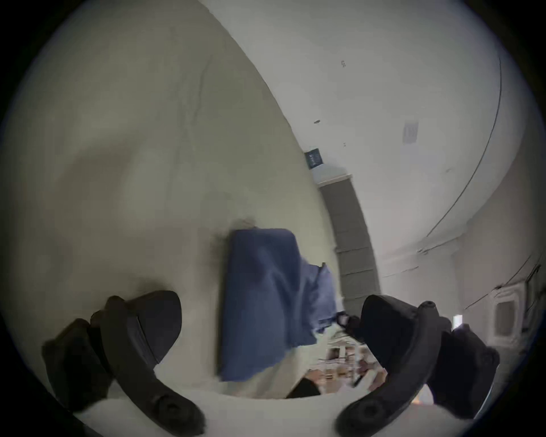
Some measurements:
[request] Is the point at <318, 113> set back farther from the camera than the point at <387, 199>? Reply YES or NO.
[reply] NO
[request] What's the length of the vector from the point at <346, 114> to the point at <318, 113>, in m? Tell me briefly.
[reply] Looks like 0.196 m.
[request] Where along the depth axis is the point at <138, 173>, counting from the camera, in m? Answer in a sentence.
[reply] It's 0.082 m away.
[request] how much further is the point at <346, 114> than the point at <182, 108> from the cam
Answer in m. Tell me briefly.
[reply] About 0.740 m further away.
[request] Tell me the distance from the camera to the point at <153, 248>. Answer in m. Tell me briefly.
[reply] Roughly 0.086 m.
